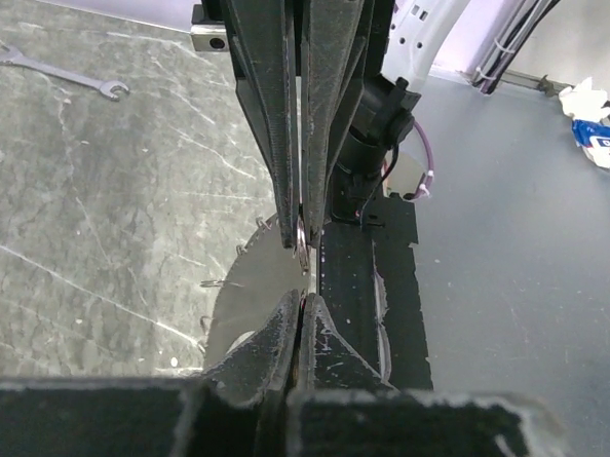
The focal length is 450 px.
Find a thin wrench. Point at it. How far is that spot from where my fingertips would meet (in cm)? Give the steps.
Where the fingertips would meet: at (305, 301), depth ~ 14.9 cm
Thin wrench: at (11, 56), depth ~ 55.9 cm
Forward = object depth - fingertip depth = 55.9 - 14.9 = 41.0 cm
Right of the fingertips ~ -39.2 cm
Down from the fingertips ~ -26.3 cm
Distance = sqrt(forward**2 + right**2 + down**2) = sqrt(41.0**2 + (-39.2)**2 + (-26.3)**2) = 62.5 cm
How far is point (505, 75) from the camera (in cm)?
83.4
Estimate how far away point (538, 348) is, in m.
0.51
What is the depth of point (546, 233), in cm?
62.1
